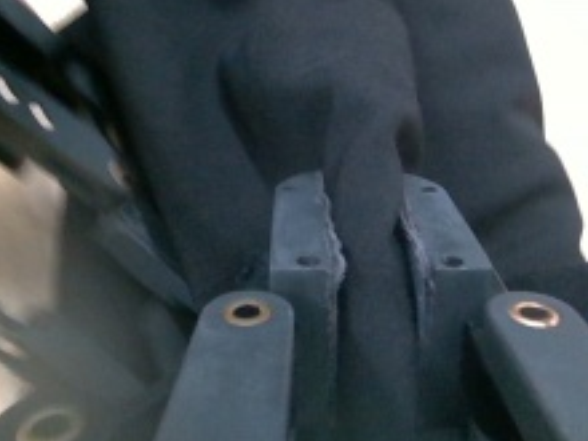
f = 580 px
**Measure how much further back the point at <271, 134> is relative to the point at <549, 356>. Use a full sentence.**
The point at <271, 134> is more remote from the camera than the point at <549, 356> by 0.078 metres.

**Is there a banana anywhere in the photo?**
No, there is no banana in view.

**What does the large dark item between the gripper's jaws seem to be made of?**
It seems to be made of soft fabric.

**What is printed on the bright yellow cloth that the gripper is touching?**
The cloth is not bright yellow but very dark, and no print can be seen on it.

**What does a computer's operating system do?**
It manages the computer's hardware and lets other programs run on it.

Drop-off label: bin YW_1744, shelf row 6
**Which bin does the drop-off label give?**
YW_1744

